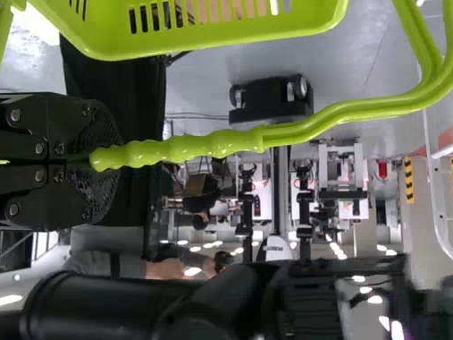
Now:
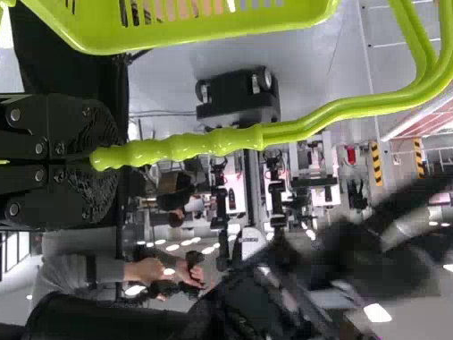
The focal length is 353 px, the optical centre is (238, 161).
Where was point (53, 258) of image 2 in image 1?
[78, 253]
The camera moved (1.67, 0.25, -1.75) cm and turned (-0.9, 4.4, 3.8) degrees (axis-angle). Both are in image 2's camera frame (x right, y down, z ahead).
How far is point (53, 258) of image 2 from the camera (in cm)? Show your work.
Same point in image 1: (78, 253)
Lens distortion: small
With the camera's turn undone = (78, 253) rotated by (0.9, -4.4, -3.8) degrees = (51, 262)
Shift in y = 262 − 258 = 4 px, too small to triangulate
Estimated depth ≈ 107.4 cm
